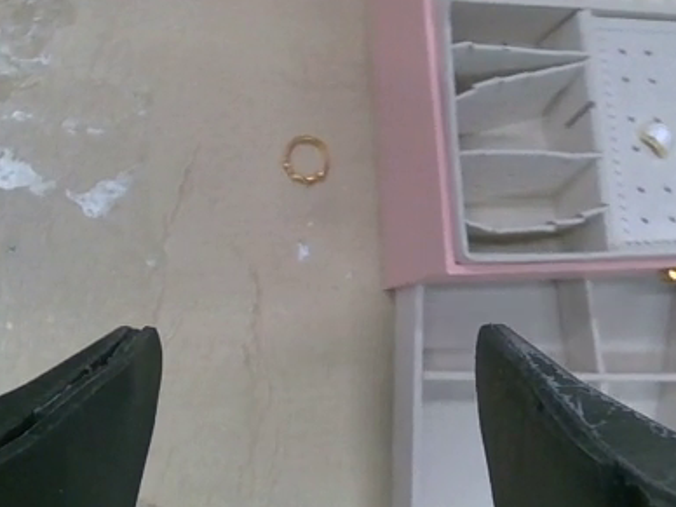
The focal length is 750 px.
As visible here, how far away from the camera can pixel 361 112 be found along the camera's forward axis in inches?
13.43

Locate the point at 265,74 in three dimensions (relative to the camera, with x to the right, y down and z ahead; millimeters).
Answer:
(-32, -81, 334)

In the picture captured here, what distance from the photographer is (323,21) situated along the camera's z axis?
0.34m

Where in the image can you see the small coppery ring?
(307, 159)

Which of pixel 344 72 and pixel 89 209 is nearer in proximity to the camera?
pixel 89 209

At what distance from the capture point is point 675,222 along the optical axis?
28.6cm

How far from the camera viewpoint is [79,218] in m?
0.31

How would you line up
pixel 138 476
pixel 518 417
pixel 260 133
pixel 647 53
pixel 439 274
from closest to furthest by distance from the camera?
1. pixel 518 417
2. pixel 138 476
3. pixel 439 274
4. pixel 647 53
5. pixel 260 133

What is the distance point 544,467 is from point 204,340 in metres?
0.23

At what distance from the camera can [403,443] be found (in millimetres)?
307

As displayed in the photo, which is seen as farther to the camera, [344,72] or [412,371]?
[344,72]

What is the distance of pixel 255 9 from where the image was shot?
1.102ft

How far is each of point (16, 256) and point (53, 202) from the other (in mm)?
26

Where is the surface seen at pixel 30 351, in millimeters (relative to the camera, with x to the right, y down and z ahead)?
(-121, 38, 298)

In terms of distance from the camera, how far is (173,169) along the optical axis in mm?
319

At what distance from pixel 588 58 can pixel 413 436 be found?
162mm

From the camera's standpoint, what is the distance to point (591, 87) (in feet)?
0.93

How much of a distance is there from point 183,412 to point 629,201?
0.20m
